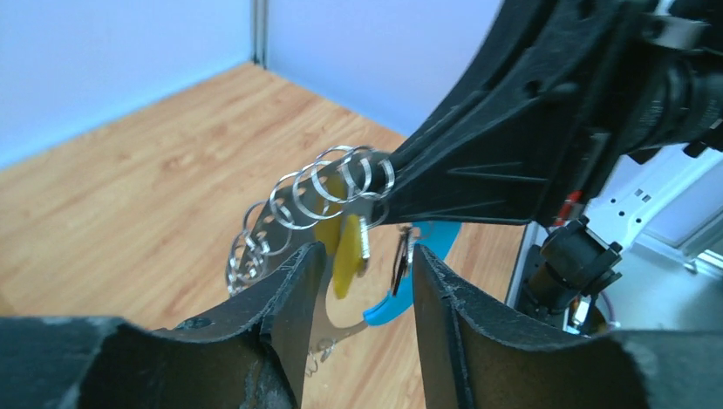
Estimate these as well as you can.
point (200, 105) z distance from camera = 0.734 metres
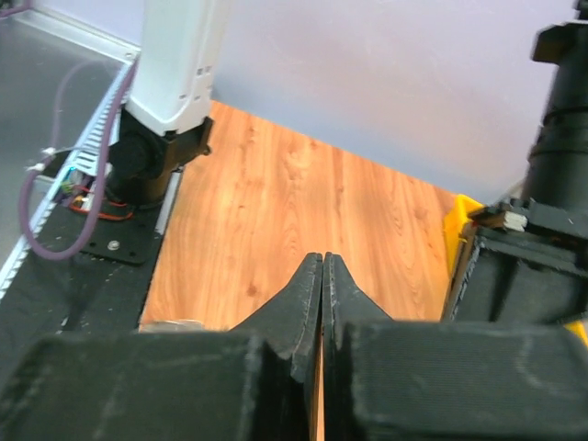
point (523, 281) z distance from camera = 0.199 metres
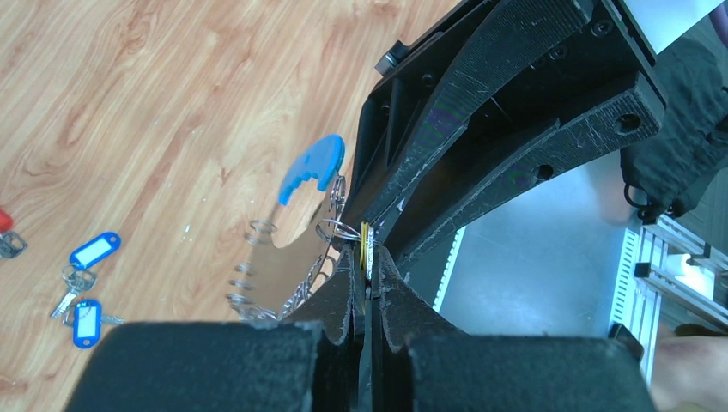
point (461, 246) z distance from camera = 0.557 metres
